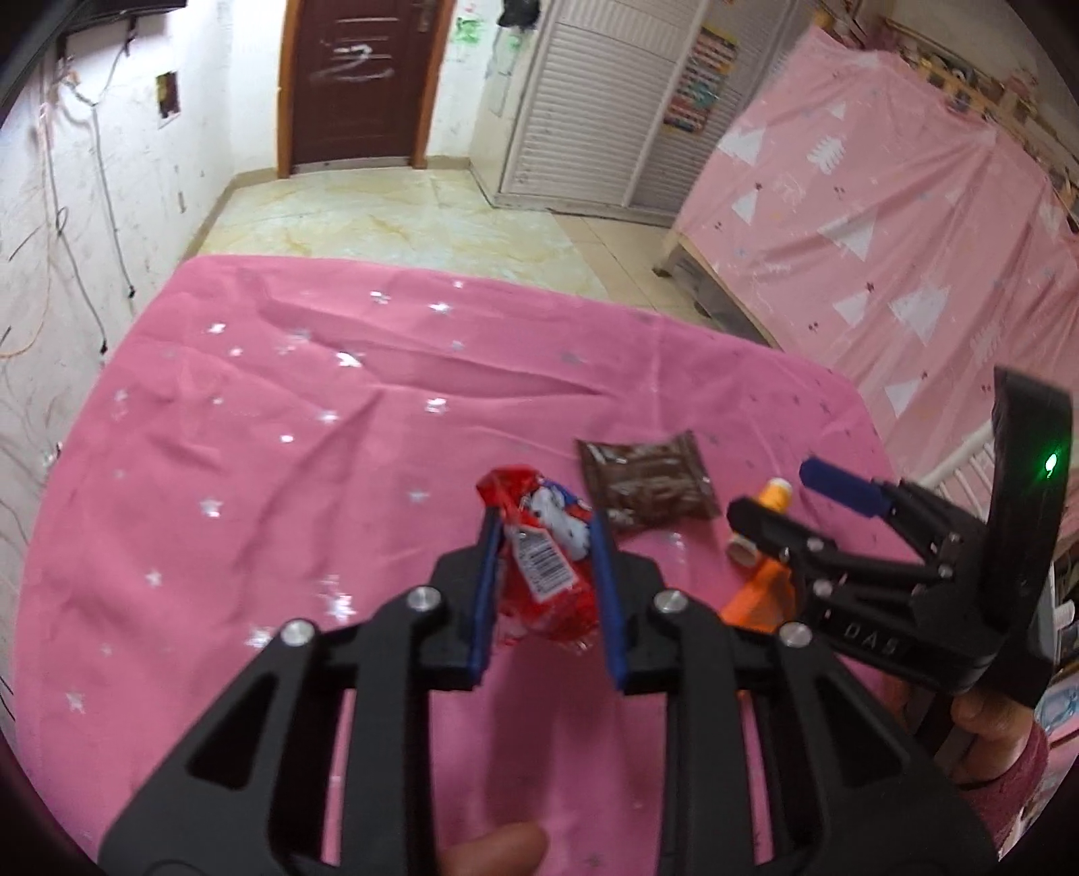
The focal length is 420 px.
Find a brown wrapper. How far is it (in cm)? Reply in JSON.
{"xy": [646, 484], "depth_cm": 17.7}
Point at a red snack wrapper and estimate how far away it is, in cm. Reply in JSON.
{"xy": [548, 597], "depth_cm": 10.2}
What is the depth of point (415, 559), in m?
0.144
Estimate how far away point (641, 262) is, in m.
1.956
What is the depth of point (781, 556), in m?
0.140
